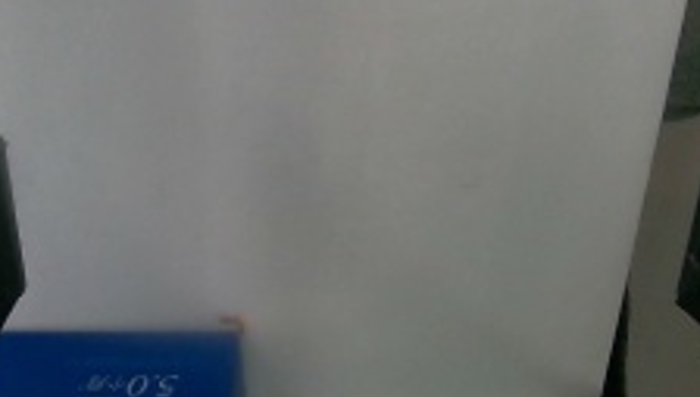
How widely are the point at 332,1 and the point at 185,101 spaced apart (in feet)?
0.18

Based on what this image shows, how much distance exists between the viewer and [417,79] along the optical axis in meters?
0.21

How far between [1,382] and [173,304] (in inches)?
2.50

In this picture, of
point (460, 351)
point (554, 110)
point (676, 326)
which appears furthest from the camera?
point (676, 326)

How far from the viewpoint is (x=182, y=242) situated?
236 millimetres

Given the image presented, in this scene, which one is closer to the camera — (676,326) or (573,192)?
(573,192)

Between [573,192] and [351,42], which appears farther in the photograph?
[573,192]

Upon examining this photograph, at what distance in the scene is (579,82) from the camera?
220mm

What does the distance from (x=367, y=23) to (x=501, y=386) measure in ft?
0.51

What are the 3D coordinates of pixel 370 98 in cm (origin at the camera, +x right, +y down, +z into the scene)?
(0.6, -3.2, 21.6)

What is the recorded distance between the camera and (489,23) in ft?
0.68

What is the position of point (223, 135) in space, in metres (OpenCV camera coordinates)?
(-0.042, -0.020, 0.218)

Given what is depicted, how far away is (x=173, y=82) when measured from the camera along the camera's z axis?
207mm

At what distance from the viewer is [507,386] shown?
0.28 m

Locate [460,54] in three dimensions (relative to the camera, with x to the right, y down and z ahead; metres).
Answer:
(0.034, -0.045, 0.211)

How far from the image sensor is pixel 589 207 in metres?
0.24

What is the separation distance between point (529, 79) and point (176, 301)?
0.14 meters

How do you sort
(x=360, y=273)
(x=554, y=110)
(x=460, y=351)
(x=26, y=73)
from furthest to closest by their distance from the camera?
(x=460, y=351), (x=360, y=273), (x=554, y=110), (x=26, y=73)

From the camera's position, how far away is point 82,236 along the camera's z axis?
232 mm

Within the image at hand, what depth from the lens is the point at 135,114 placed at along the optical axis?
21.1 centimetres

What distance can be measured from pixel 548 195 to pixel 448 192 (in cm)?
3.4

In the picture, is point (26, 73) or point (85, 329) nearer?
point (26, 73)

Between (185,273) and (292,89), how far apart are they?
80mm
